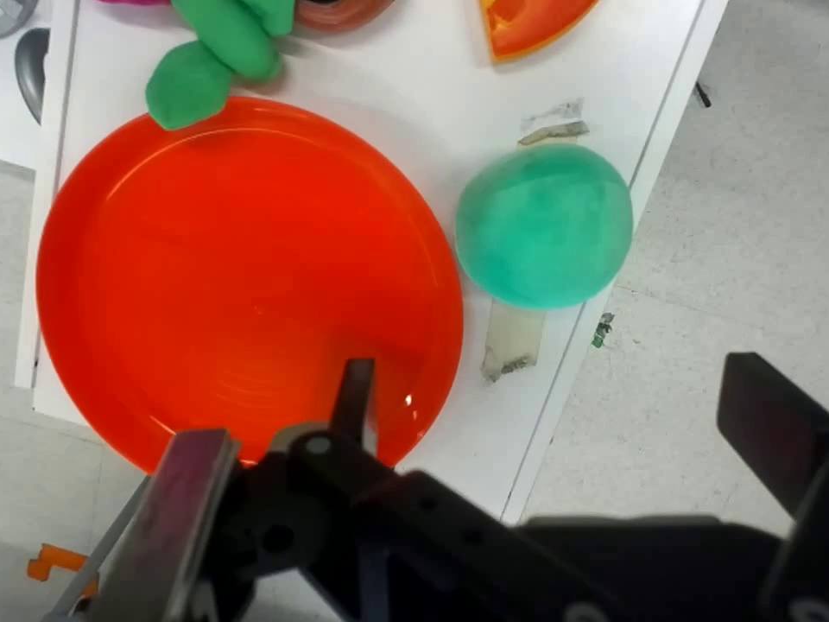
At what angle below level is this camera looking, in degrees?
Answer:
74 deg
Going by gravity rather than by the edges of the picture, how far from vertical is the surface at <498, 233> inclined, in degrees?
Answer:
59 deg
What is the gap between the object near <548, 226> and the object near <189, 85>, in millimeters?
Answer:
98 mm
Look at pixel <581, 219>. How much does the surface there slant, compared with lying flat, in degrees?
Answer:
11 deg
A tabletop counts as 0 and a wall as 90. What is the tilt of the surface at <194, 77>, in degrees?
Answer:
30 deg
